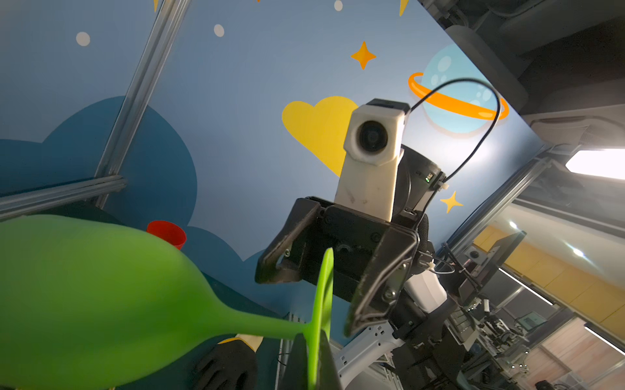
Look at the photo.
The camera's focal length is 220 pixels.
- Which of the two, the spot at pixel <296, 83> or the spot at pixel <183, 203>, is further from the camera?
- the spot at pixel <183, 203>
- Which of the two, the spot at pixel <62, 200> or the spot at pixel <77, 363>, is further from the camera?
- the spot at pixel <62, 200>
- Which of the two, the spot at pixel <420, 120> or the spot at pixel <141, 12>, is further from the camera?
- the spot at pixel <420, 120>
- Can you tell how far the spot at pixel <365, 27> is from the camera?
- 22.2 inches
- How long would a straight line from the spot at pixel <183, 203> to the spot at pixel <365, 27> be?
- 27.5 inches
